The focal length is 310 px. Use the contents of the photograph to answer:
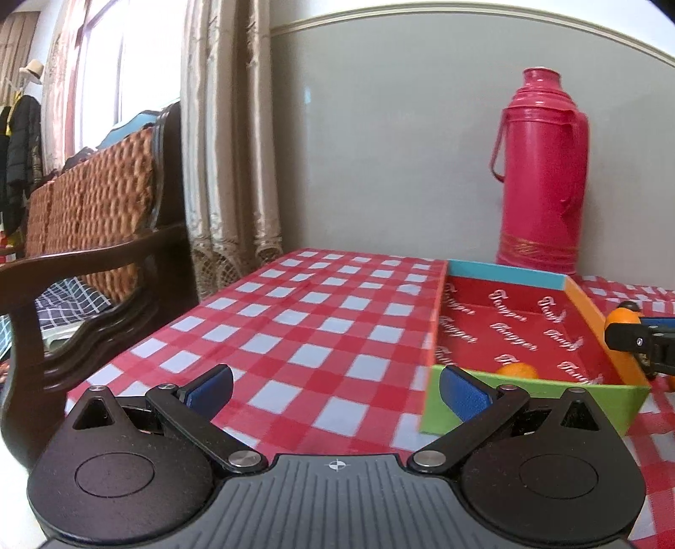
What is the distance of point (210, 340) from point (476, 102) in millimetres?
602

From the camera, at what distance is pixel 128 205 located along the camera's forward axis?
670 mm

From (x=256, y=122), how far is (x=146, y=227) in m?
0.372

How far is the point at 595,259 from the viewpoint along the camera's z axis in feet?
1.583

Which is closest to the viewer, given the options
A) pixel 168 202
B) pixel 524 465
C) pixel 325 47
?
pixel 524 465

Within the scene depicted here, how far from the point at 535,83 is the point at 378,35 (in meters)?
0.345

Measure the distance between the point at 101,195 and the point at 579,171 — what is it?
1.143 meters

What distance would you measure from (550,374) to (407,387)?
143 millimetres

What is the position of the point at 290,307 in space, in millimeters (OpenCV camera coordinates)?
(-60, 20, 396)

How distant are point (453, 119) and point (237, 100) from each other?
0.446 meters

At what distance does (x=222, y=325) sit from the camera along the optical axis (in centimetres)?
35.0

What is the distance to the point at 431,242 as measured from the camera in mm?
615

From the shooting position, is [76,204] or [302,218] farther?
[76,204]

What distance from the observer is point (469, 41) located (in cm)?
43.4

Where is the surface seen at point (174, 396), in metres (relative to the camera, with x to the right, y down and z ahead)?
(-0.053, 0.034, 0.089)

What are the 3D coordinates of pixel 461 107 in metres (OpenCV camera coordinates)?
(0.239, -0.356, 0.499)

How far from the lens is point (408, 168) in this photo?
1.913 feet

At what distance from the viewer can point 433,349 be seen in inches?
7.58

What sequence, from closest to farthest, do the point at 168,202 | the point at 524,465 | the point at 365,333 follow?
the point at 524,465 → the point at 365,333 → the point at 168,202

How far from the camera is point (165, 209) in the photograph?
66.9cm

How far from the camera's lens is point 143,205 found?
0.652m

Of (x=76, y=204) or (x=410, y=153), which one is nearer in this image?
(x=410, y=153)

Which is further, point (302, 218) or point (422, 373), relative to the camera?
point (302, 218)
